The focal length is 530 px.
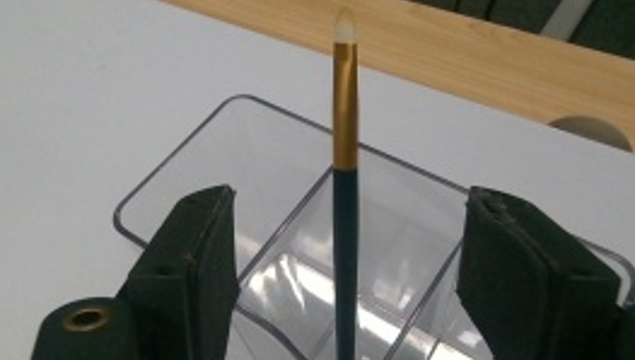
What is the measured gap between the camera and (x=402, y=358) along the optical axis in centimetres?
14.6

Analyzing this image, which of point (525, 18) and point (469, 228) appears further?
point (525, 18)

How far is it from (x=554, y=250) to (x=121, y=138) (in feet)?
0.927

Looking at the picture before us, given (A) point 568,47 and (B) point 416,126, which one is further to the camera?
(A) point 568,47

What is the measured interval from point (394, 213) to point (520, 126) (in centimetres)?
15.4

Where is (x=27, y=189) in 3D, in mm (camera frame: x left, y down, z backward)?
(165, 6, -296)

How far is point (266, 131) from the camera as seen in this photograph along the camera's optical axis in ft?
0.579

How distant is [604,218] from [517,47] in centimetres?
15.6

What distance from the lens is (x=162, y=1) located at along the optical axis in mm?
397

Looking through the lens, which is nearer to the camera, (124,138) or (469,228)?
(469,228)

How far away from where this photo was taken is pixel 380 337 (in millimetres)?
221

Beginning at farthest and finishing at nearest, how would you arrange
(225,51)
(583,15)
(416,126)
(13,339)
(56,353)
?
(583,15)
(225,51)
(416,126)
(13,339)
(56,353)

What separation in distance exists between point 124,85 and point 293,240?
0.776ft

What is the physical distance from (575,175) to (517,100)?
8.1 centimetres

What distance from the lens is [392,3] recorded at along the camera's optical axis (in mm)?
406

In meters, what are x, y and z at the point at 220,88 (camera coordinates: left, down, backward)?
(0.061, -0.057, -0.334)

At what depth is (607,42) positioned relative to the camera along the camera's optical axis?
1.374 meters

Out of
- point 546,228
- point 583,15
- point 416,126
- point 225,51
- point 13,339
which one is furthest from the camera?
point 583,15

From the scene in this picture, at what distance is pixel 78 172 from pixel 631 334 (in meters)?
0.295

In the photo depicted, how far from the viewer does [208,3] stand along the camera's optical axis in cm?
42.6

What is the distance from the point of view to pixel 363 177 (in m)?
0.164

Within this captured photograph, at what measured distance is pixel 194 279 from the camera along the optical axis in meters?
0.075

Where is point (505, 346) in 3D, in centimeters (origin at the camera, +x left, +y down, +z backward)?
(-3.2, 2.8, -8.8)
